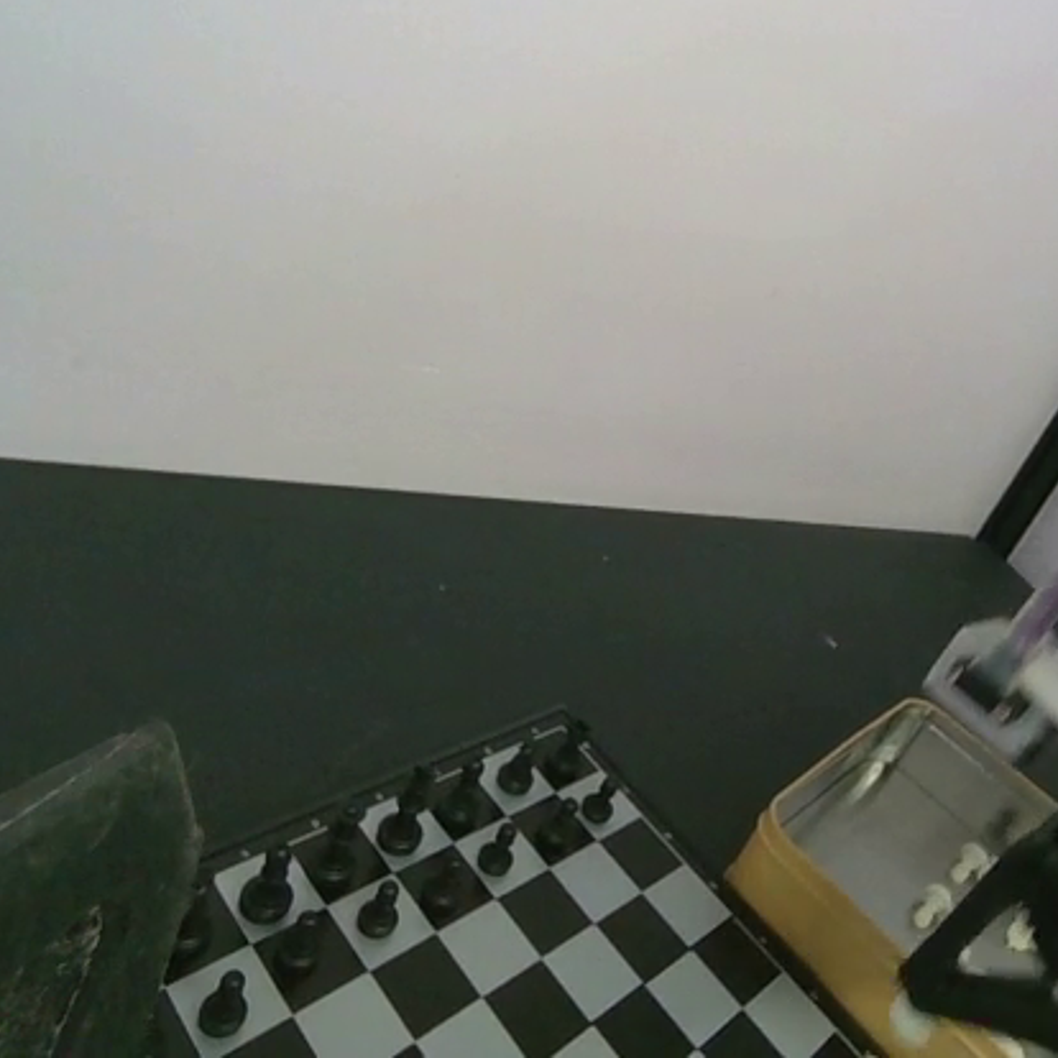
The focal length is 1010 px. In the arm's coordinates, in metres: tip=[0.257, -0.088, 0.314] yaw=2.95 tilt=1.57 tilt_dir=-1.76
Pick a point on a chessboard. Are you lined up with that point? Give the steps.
Chessboard: pixel (481, 905)
Going straight down, the gripper lands: below the image
Offset right in the image ≈ 0.032 m
Offset up in the image ≈ 0.220 m
Image right, in the arm's axes = (cos(yaw), sin(yaw)) = (cos(2.95), sin(2.95)) = (-0.982, 0.190)
Image up, in the arm's axes = (-sin(yaw), cos(yaw)) = (-0.190, -0.982)
Move = offset right × image right + offset up × image up = 0.032 × (-0.982, 0.190) + 0.220 × (-0.190, -0.982) = (-0.073, -0.210) m
Target = tip + move = (0.257, -0.088) + (-0.073, -0.210) = (0.184, -0.298) m
Length of the move = √((-0.073)² + (-0.210)²) = 0.222 m
Lined up (within 0.02 m)? 0.222 ≥ 0.02, so no
